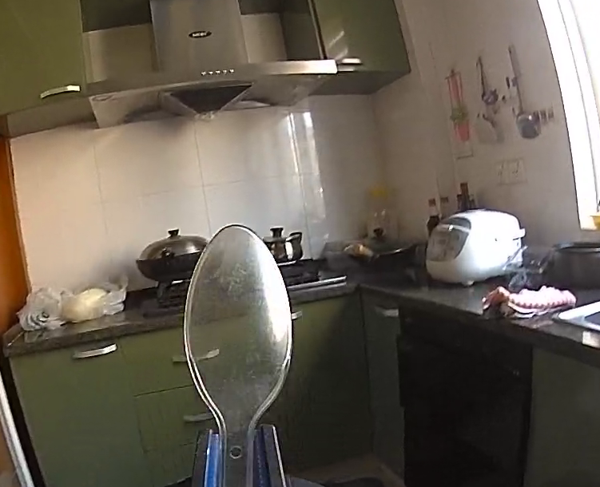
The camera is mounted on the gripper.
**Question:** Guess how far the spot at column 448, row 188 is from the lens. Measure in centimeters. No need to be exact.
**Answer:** 197 cm

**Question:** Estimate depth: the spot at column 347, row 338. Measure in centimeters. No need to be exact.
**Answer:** 176 cm

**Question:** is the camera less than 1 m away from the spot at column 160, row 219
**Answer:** no

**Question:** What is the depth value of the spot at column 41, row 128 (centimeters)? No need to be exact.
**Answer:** 188 cm

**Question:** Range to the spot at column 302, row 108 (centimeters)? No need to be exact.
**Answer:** 229 cm

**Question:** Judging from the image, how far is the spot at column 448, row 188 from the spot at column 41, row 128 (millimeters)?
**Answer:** 1724 mm

